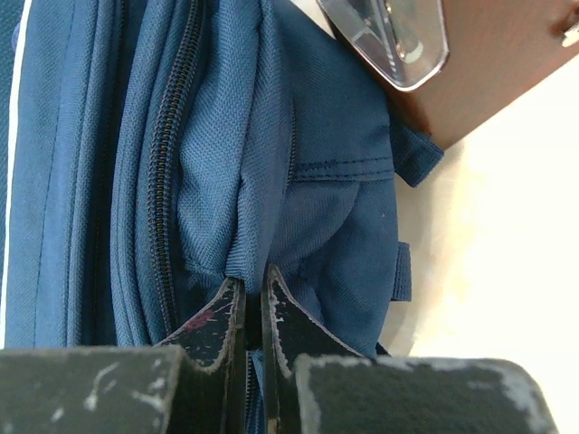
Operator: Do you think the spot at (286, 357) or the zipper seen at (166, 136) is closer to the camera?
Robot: spot at (286, 357)
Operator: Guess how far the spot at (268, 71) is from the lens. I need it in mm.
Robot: 112
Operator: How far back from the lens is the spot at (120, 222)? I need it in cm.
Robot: 11.1
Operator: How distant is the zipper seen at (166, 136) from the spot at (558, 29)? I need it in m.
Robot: 0.138
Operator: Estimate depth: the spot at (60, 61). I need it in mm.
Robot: 126
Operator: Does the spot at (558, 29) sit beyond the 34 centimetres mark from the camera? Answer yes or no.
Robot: No
